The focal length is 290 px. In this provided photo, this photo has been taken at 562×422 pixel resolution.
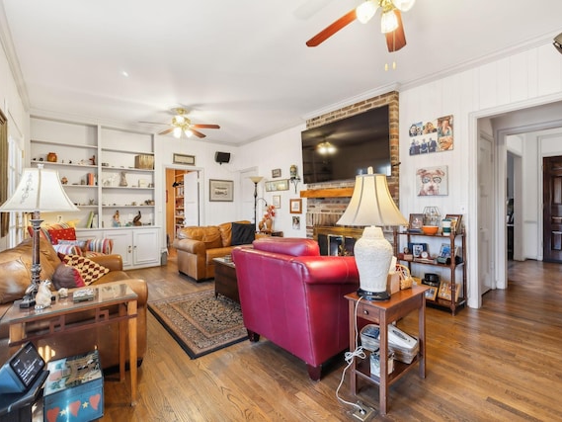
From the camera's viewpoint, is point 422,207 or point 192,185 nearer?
point 422,207

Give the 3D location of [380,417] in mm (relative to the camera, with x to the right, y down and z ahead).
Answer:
(558, 1158, 1620)

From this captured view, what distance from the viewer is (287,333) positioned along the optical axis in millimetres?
2037

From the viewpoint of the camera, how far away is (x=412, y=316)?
3067 millimetres

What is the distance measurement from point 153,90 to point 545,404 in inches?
188

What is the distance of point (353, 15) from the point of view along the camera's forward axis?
1930 mm

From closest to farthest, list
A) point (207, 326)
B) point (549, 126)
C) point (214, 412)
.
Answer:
point (214, 412) → point (207, 326) → point (549, 126)

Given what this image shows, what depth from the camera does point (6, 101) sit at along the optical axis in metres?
2.78

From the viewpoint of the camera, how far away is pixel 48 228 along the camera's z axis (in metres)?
3.79

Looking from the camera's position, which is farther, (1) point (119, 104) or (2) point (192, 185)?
(2) point (192, 185)

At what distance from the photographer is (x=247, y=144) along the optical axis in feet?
22.6

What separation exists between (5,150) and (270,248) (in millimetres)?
2416

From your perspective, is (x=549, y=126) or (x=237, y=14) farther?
(x=549, y=126)

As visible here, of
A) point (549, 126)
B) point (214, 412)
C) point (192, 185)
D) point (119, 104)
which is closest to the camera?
point (214, 412)

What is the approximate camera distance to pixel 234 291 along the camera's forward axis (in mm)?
3346

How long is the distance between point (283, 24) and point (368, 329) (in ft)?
8.42

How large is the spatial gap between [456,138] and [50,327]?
409 cm

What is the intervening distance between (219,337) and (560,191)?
6.96m

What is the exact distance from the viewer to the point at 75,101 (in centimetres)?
421

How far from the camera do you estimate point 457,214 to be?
3398 mm

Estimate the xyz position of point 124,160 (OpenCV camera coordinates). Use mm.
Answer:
(-3087, -994, 5599)

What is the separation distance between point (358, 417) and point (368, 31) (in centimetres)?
300

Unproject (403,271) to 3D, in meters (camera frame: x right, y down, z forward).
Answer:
(0.87, 0.43, 2.05)
